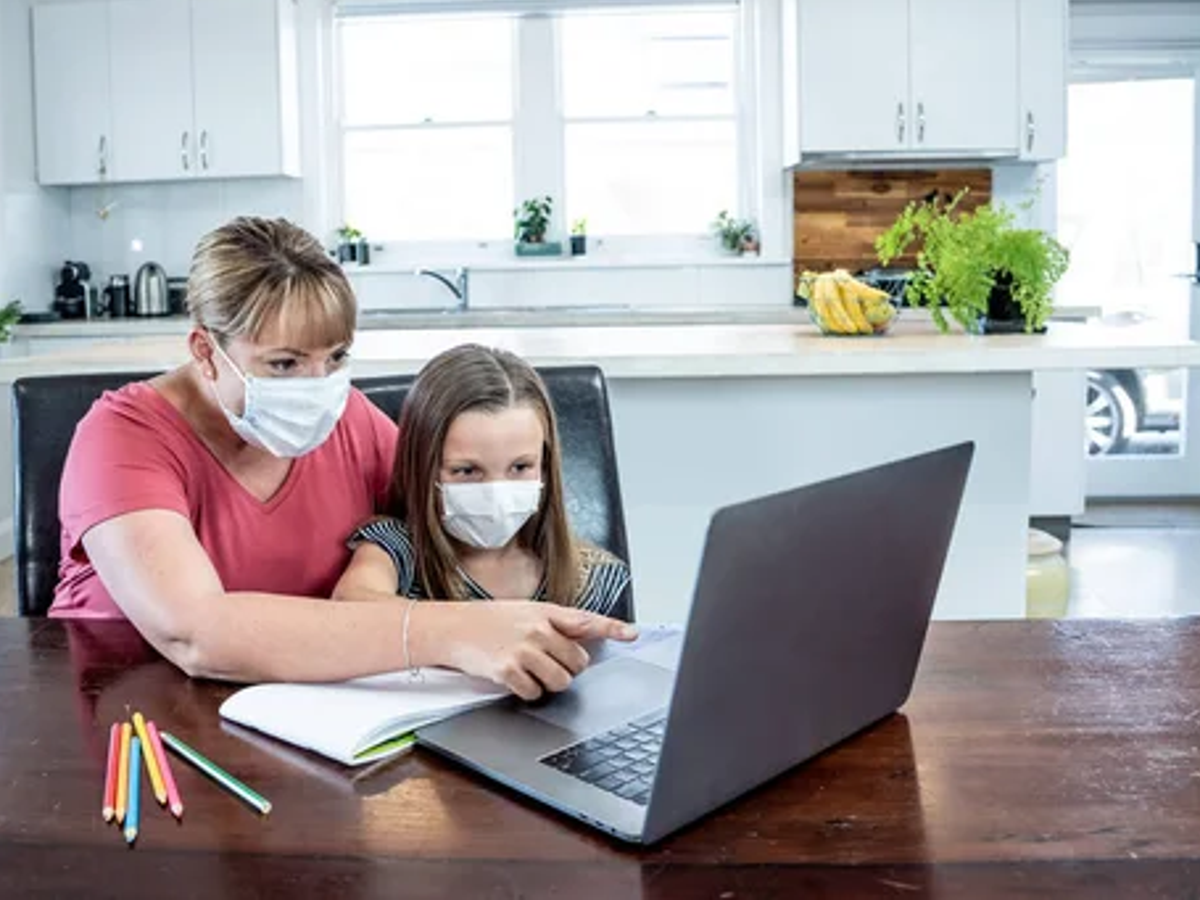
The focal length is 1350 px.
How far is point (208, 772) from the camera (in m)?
0.952
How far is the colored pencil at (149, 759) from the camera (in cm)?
96.7
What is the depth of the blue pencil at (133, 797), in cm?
90.1
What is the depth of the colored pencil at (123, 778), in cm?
95.0
